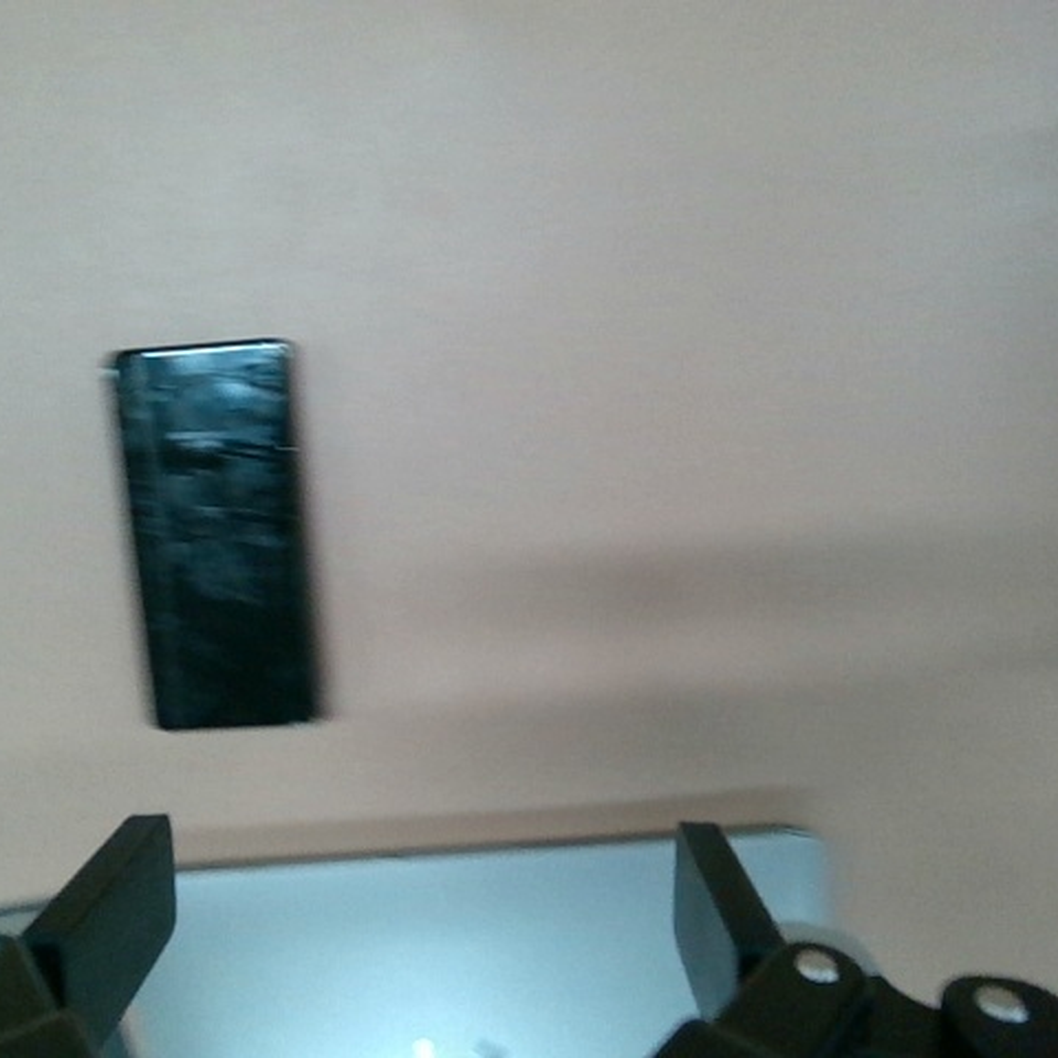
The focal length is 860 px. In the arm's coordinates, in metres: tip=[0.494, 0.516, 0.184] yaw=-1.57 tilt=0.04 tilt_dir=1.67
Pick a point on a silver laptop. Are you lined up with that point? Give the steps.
Silver laptop: at (441, 951)
Spot straight below the gripper: (478, 618)
Error right in the image ~ -0.019 m
Error up in the image ~ -0.151 m
Image right, in the arm's axes = (cos(yaw), sin(yaw)) = (cos(-1.57), sin(-1.57)) = (0.001, -1.000)
Image up, in the arm's axes = (-sin(yaw), cos(yaw)) = (1.000, 0.001)
Move = error right * image right + error up * image up = -0.019 * (0.001, -1.000) + (-0.151) * (1.000, 0.001) = (-0.151, 0.019) m
Target = tip + move = (0.494, 0.516) + (-0.151, 0.019) = (0.343, 0.535) m
Length of the move = sqrt((-0.151)**2 + 0.019**2) = 0.152 m
Lined up (within 0.02 m)? 0.152 >= 0.02, so no
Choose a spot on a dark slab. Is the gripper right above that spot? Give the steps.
Dark slab: at (214, 536)
Spot straight below the gripper: (478, 618)
Error right in the image ~ -0.109 m
Error up in the image ~ 0.036 m
Image right, in the arm's axes = (cos(yaw), sin(yaw)) = (cos(-1.57), sin(-1.57)) = (0.001, -1.000)
Image up, in the arm's axes = (-sin(yaw), cos(yaw)) = (1.000, 0.001)
Move = error right * image right + error up * image up = -0.109 * (0.001, -1.000) + 0.036 * (1.000, 0.001) = (0.036, 0.109) m
Target = tip + move = (0.494, 0.516) + (0.036, 0.109) = (0.530, 0.625) m
Length of the move = sqrt(0.036**2 + 0.109**2) = 0.115 m
Lined up (within 0.02 m)? 0.115 >= 0.02, so no
